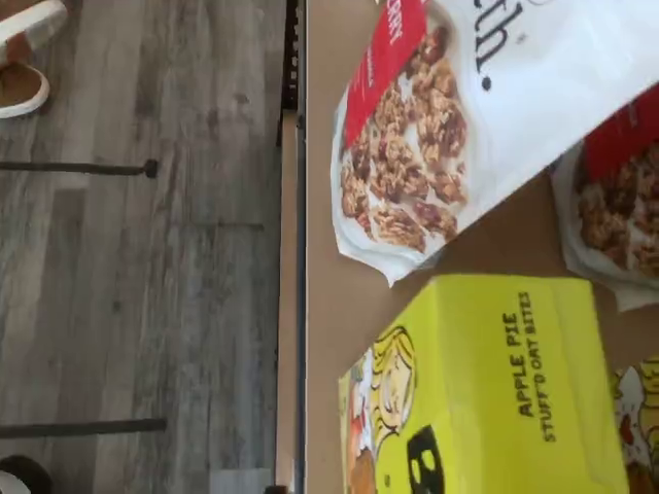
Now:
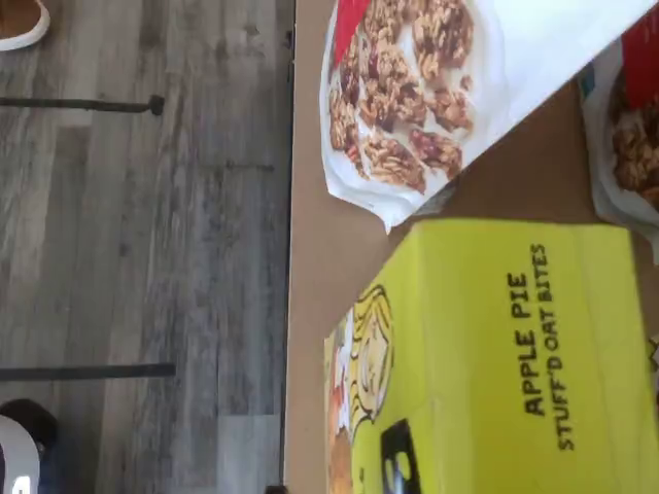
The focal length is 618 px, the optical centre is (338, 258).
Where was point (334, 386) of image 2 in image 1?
[353, 416]
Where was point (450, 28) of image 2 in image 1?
[448, 127]
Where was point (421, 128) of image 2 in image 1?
[423, 200]
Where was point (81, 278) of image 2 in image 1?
[75, 335]
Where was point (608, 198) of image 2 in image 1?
[576, 255]
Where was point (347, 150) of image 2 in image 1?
[357, 217]
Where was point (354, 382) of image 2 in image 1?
[376, 407]
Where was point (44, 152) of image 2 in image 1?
[42, 213]
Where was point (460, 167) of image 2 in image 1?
[456, 231]
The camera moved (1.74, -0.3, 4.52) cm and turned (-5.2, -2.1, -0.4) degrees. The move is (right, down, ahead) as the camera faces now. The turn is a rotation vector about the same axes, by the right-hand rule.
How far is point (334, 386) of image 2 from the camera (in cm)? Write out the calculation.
Match in image 1: (353, 416)
Lens distortion: small
With the camera's turn undone = (353, 416) rotated by (5.2, 2.1, 0.4) degrees = (374, 358)
Disparity in x = 374 - 334 = 40 px
Pixels from centre = 374 - 338 = 36 px
Depth = (focal length * move right - pixels from centre * move ahead) / disparity = (618 * 1.74 - 36 * 4.52) / 40 = (1075.32 - 162.72) / 40 = 912.6 / 40 = 22.8 cm
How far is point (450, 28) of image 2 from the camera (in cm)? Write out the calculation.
Match in image 1: (448, 127)
Lens distortion: small
With the camera's turn undone = (448, 127) rotated by (5.2, 2.1, 0.4) degrees = (476, 67)
Disparity in y = 67 - 28 = 39 px
Pixels from centre = 67 - 258 = -191 px
Depth = (focal length * move down - pixels from centre * move ahead) / disparity = (618 * (-0.3) - (-191) * 4.52) / 39 = (-185.4 - (-863.32)) / 39 = 677.92 / 39 = 17.4 cm
